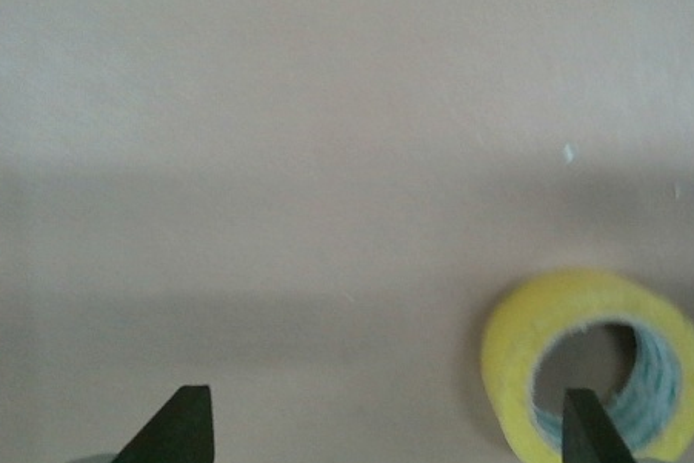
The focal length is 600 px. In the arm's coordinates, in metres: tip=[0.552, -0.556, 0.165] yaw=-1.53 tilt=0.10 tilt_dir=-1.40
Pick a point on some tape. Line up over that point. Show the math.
Tape: pixel (657, 409)
Where the gripper would land: (377, 286)
Offset right in the image ≈ 0.147 m
Offset up in the image ≈ -0.064 m
Image right, in the arm's axes = (cos(yaw), sin(yaw)) = (cos(-1.53), sin(-1.53)) = (0.041, -0.999)
Image up, in the arm's axes = (-sin(yaw), cos(yaw)) = (0.999, 0.041)
Move = offset right · image right + offset up · image up = 0.147 · (0.041, -0.999) + (-0.064) · (0.999, 0.041) = (-0.058, -0.149) m
New position = tip + move = (0.552, -0.556) + (-0.058, -0.149) = (0.494, -0.705) m
Length of the move = √((-0.058)² + (-0.149)²) = 0.160 m
Lined up to begin with (within 0.02 m)? 0.160 ≥ 0.02, so no
